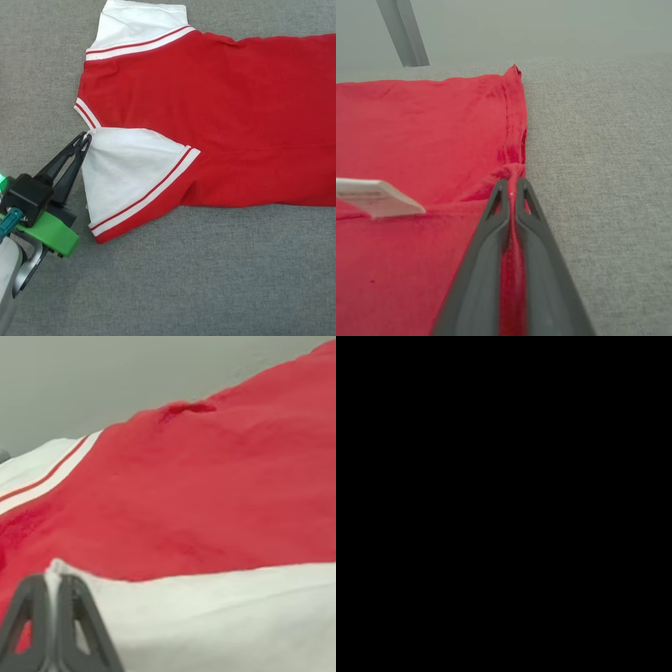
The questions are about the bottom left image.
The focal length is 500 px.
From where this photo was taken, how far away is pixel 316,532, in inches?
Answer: 9.5 in, roughly.
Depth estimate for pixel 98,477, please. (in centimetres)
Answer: About 29.1 cm.
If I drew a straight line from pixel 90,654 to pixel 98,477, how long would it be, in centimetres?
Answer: 21.3 cm or so.
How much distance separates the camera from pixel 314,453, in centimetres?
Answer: 29.5 cm or so.
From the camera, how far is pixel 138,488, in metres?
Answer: The camera is 0.279 m from pixel 138,488.
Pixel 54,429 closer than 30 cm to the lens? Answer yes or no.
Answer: no
